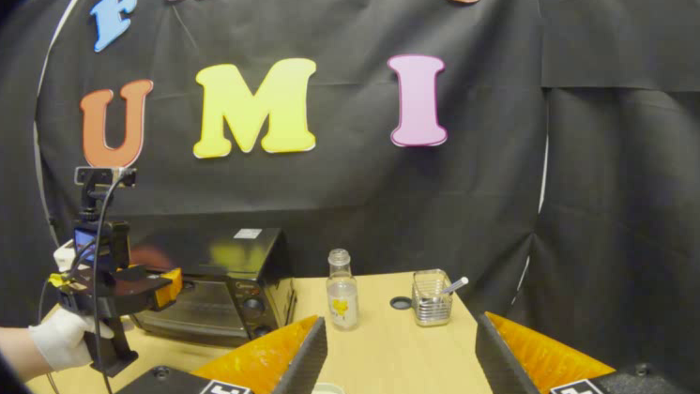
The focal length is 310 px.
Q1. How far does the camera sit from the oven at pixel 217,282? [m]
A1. 0.454 m

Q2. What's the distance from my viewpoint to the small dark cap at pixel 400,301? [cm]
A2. 66.6 cm

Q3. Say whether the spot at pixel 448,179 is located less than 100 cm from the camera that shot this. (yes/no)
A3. yes

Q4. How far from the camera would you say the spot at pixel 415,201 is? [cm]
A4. 86.9 cm

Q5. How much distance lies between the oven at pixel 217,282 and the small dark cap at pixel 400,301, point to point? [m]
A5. 0.420 m

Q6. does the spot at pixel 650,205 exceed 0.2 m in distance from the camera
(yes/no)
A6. yes

